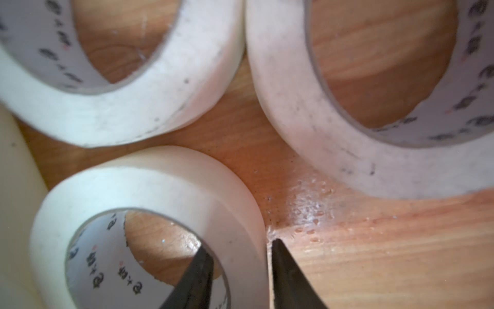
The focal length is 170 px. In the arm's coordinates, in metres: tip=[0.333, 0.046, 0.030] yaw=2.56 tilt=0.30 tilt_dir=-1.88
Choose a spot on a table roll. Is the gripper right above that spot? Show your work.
Table roll: at (150, 181)
Where the gripper would land: (243, 250)
Error right in the picture: about -0.036 m
Error up in the picture: about 0.042 m
Picture right, in the arm's axes = (cos(yaw), sin(yaw)) = (cos(2.56), sin(2.56)) = (-0.836, 0.549)
Picture up, in the arm's axes = (-sin(yaw), cos(yaw)) = (-0.549, -0.836)
Move = error right * picture right + error up * picture up = -0.036 * (-0.836, 0.549) + 0.042 * (-0.549, -0.836) = (0.007, -0.055) m
New position = tip + move = (0.333, 0.046) + (0.007, -0.055) = (0.340, -0.009) m
Length of the move = sqrt(0.007^2 + (-0.055)^2) = 0.055 m
Lined up (within 0.02 m)? 0.055 >= 0.02, so no
